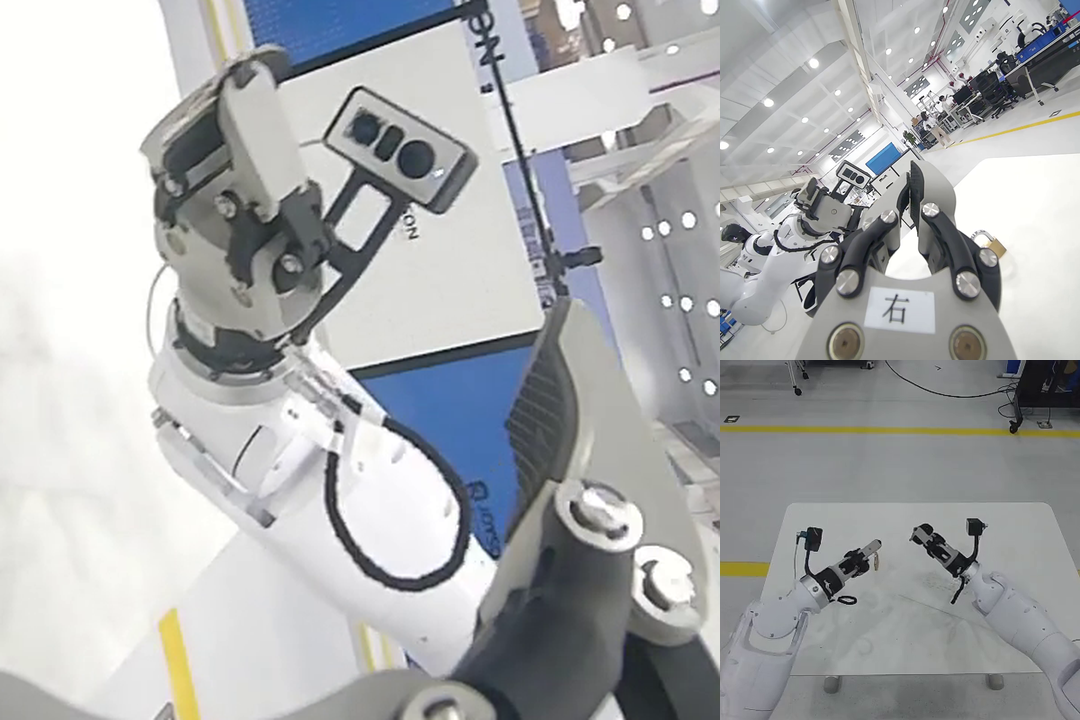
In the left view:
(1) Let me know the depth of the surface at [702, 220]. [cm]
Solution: 606
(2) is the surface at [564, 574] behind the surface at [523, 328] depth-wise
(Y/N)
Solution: N
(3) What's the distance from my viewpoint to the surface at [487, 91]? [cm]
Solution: 315
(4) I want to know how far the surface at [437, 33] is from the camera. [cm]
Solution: 309
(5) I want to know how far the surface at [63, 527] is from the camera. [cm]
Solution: 44
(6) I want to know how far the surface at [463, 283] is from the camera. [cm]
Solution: 315
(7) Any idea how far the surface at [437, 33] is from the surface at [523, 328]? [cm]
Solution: 132
